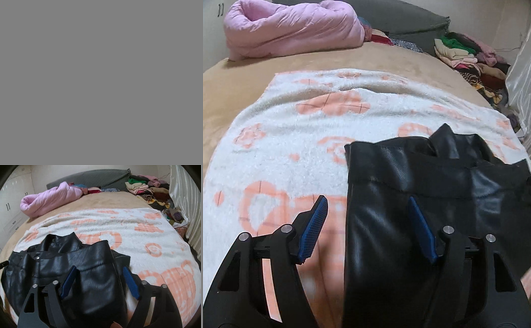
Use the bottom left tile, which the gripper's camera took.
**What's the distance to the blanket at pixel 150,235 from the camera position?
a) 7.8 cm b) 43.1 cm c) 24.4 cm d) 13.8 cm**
c)

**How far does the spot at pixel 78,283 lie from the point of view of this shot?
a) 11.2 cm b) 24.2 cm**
a)

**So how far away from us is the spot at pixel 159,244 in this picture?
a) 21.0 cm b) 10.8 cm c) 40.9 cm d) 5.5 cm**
a)

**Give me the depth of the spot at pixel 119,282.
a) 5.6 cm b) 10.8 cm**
b)

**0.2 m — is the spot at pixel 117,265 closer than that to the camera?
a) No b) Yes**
b)

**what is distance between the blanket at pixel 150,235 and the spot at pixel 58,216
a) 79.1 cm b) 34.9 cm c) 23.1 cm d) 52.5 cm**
d)

